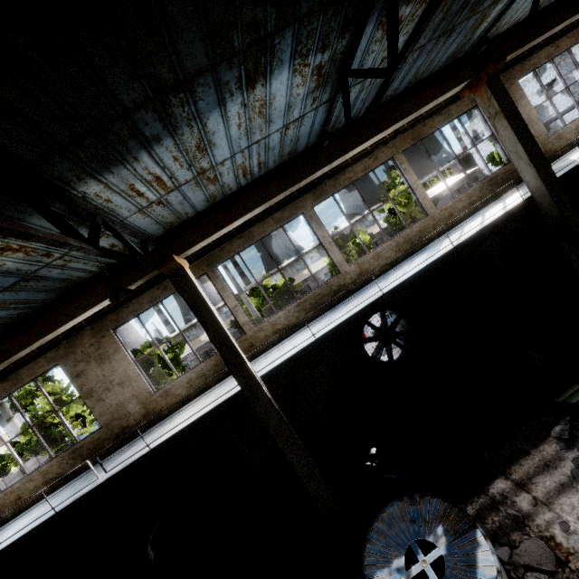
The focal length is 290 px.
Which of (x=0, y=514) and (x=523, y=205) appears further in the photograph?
(x=0, y=514)

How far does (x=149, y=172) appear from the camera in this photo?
6.53 m

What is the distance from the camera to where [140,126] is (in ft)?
17.0

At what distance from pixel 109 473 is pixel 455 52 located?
1761cm

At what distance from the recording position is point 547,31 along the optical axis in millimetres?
8188

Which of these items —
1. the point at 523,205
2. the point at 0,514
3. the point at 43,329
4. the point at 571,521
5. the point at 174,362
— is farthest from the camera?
the point at 174,362

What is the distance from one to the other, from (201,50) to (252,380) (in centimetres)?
663

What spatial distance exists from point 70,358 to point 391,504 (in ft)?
33.9

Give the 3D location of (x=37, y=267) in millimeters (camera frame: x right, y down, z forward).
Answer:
(-6422, -565, 7379)

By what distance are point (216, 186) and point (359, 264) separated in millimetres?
5652

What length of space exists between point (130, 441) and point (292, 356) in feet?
22.0

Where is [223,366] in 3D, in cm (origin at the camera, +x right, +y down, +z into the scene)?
(-231, 273, 1020)

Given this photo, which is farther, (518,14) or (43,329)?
(518,14)

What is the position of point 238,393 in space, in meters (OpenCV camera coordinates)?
(-1.37, 2.79, 7.79)

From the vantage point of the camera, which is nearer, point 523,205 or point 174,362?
point 523,205

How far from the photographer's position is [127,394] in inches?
389

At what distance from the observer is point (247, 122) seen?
22.9 ft

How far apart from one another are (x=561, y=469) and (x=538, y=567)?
191 centimetres

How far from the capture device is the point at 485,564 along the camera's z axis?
4.14 meters

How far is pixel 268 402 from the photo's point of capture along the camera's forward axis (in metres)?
7.30

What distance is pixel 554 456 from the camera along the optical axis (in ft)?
19.2

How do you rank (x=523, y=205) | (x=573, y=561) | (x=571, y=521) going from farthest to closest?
1. (x=523, y=205)
2. (x=571, y=521)
3. (x=573, y=561)

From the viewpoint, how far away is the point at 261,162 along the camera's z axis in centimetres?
943
